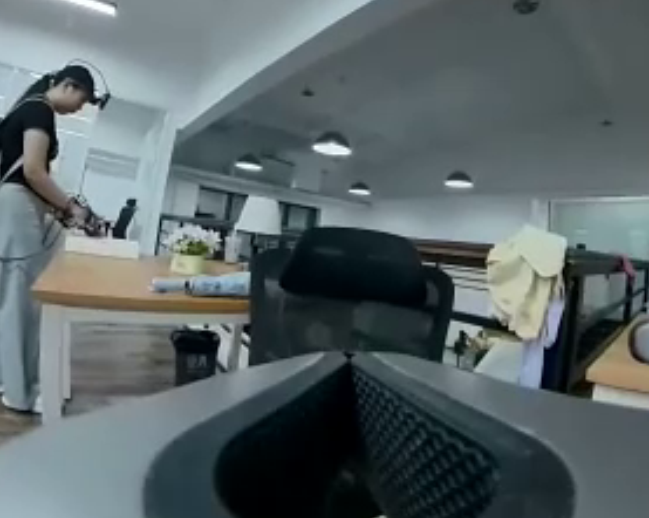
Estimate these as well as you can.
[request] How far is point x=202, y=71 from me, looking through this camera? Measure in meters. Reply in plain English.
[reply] The z-distance from the camera to point x=202, y=71 is 3.95 m.
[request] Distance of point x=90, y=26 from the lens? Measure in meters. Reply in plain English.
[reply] Point x=90, y=26 lies at roughly 3.39 m from the camera.
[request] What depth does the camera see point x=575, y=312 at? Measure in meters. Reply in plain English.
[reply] Point x=575, y=312 has a depth from the camera of 0.91 m.
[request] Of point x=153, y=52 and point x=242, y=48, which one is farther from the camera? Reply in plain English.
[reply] Of point x=242, y=48 and point x=153, y=52, the one sitting further away is point x=153, y=52.
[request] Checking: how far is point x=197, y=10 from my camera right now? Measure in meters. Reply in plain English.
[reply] Point x=197, y=10 lies at roughly 3.62 m from the camera.
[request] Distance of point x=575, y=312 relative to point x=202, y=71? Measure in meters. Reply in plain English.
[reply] The 3D distance between point x=202, y=71 and point x=575, y=312 comes to 4.57 m.
